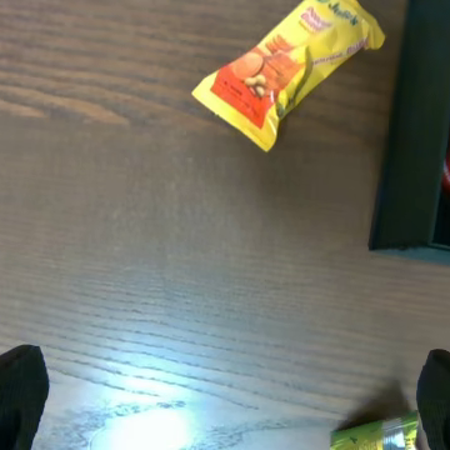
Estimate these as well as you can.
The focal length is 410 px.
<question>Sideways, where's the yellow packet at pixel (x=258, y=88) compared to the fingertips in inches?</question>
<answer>Probably 0.7 inches right.</answer>
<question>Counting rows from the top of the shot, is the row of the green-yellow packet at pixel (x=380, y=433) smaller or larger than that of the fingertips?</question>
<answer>The row number is larger for the green-yellow packet at pixel (x=380, y=433).</answer>
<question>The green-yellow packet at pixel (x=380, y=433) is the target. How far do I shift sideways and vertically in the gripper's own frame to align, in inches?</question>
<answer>Shift 3.5 inches right and 5.5 inches down.</answer>
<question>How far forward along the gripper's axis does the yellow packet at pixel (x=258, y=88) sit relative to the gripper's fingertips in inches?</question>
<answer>Estimated 7.5 inches.</answer>
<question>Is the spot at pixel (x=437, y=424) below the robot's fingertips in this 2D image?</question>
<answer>Yes.</answer>
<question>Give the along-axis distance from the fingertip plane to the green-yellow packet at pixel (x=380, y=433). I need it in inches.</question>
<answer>Approximately 3.4 inches.</answer>
